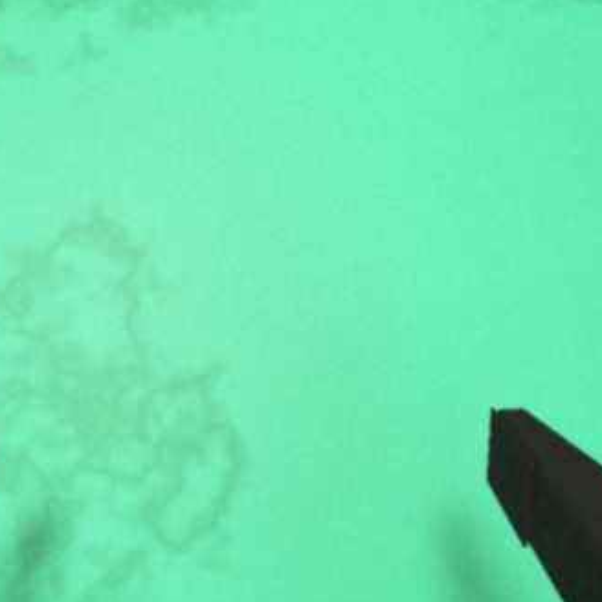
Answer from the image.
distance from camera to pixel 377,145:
23.0 centimeters.
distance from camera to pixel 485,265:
22.9 centimeters.
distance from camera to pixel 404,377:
21.5 centimeters.
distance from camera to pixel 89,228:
20.5 centimeters.
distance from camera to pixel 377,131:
23.1 centimeters.
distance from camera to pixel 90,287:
20.1 centimeters.
